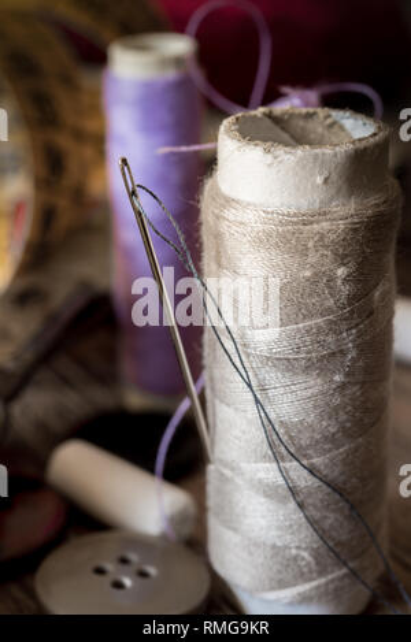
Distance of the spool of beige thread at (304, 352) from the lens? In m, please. ~0.159 meters.
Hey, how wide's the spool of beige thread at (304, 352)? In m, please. ~0.022 meters.
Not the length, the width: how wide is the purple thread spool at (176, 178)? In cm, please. ~1.4 centimeters.
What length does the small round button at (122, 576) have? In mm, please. ~23 millimeters.
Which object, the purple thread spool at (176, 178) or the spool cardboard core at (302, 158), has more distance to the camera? The purple thread spool.
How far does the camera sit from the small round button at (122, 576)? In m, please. ~0.178 meters.
